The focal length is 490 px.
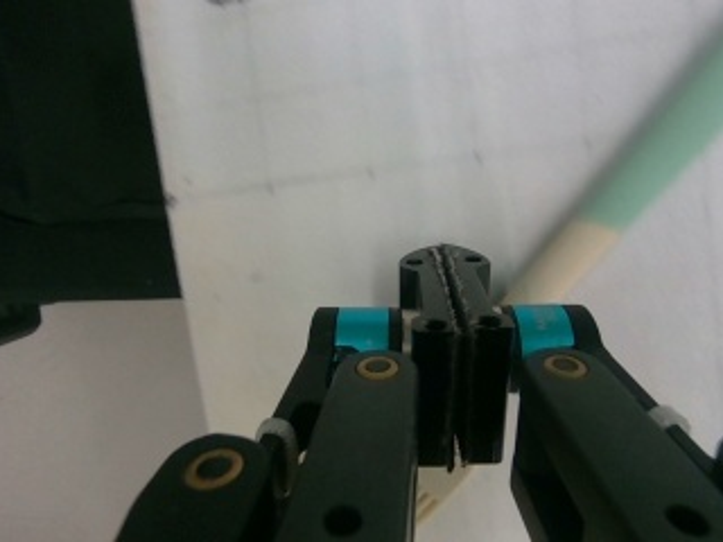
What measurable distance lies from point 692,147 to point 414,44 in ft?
0.210

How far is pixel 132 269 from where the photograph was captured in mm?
317

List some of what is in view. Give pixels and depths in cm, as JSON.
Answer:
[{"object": "utensil", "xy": [678, 145], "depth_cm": 10.0}]

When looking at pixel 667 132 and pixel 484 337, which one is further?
pixel 667 132

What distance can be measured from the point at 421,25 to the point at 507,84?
0.023m

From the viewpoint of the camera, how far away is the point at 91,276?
0.322 m

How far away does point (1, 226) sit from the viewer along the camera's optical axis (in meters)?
0.312

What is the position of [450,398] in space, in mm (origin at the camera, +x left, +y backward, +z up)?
(-13, -73, -19)

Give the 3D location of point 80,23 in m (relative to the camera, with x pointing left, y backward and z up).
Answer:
(0.113, -0.202, 0.100)

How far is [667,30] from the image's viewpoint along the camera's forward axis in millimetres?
99

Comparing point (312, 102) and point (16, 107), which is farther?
point (16, 107)

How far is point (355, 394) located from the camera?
0.205 ft

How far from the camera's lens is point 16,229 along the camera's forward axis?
0.312 m

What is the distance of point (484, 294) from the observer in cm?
7.9

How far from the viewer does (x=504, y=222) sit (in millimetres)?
108

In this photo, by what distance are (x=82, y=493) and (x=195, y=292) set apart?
2.956 feet

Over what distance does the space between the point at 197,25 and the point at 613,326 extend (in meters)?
0.117

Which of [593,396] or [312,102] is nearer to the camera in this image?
[593,396]
